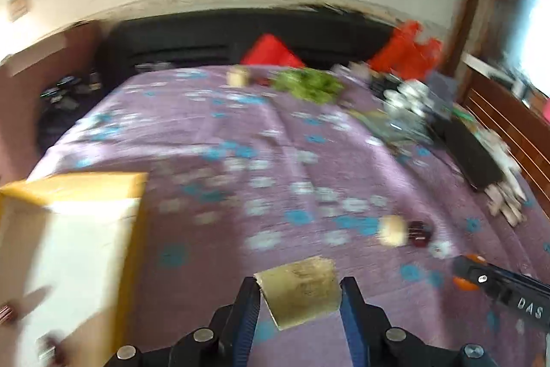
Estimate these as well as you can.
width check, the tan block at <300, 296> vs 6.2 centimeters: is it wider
nope
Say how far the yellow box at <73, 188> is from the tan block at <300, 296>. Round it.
It comes to 27 centimeters.
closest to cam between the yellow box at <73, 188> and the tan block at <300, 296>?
I'd say the tan block.
